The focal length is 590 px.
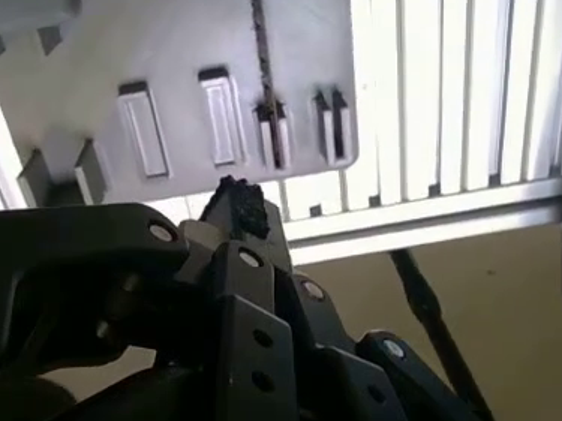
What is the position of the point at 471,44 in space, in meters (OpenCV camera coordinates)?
(0.110, -0.097, 0.362)

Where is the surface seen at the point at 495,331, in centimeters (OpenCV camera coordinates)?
(51.7, 29.6, 147.5)

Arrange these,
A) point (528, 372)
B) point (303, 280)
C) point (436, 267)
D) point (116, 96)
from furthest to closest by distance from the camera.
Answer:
point (528, 372) → point (436, 267) → point (116, 96) → point (303, 280)

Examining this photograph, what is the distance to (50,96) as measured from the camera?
338mm

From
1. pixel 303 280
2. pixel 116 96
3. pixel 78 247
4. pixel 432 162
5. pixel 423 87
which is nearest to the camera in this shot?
pixel 78 247

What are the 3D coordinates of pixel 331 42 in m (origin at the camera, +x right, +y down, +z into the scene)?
(0.028, -0.094, 0.342)

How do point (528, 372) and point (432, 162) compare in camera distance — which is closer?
point (432, 162)

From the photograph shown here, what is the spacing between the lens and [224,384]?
0.077m

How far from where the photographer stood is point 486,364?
60.04 inches

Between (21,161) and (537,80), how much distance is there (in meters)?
0.319

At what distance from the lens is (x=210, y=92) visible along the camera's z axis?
13.29 inches

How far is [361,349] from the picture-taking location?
113mm

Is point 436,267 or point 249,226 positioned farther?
point 436,267

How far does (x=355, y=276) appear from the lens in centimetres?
137.7

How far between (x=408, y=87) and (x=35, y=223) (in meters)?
0.310

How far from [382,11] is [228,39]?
0.291 feet

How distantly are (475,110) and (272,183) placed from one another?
0.133 metres

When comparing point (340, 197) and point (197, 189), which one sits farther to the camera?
point (340, 197)

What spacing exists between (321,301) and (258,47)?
242 mm

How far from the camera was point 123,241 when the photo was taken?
0.099 meters

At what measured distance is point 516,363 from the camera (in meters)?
1.533

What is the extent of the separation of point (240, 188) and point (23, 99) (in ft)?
0.770

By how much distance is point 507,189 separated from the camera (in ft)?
1.342
